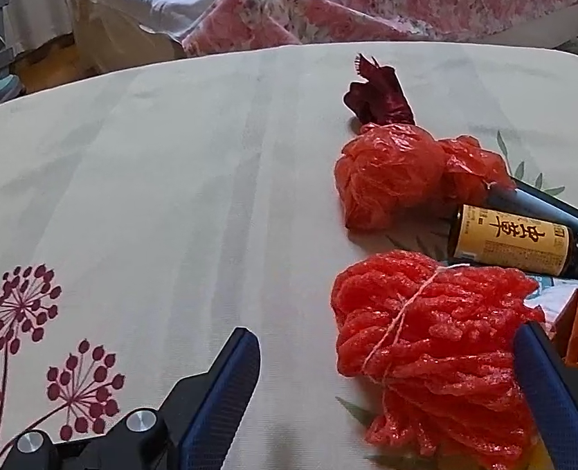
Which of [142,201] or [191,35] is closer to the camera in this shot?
[142,201]

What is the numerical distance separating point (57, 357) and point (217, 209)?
0.108 meters

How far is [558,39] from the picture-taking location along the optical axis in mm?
1159

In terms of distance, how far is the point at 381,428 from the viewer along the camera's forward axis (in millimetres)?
120

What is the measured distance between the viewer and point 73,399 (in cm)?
15.1

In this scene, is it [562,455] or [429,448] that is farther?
[429,448]

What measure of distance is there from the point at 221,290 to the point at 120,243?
6.6 cm

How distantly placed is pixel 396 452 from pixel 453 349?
4.7 cm

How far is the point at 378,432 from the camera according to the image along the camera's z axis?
4.70 inches

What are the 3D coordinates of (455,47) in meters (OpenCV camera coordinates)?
(0.139, -0.166, 0.325)

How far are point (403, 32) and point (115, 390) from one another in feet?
2.254

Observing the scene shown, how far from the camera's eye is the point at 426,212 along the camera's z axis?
0.589 feet

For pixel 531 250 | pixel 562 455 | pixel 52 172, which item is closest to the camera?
pixel 562 455

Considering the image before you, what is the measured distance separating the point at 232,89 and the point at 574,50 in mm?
1578

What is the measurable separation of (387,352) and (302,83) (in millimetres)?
236

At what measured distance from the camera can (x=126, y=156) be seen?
10.15 inches

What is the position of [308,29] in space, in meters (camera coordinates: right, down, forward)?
(0.016, -0.284, 0.544)

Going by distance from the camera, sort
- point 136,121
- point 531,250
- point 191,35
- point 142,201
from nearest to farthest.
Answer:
point 531,250, point 142,201, point 136,121, point 191,35

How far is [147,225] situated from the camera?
0.213 metres

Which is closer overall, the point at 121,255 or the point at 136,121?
the point at 121,255

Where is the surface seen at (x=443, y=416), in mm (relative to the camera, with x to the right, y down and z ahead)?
(41, 51, 105)

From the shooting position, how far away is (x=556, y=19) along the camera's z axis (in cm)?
105.8

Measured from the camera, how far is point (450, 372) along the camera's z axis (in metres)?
0.103
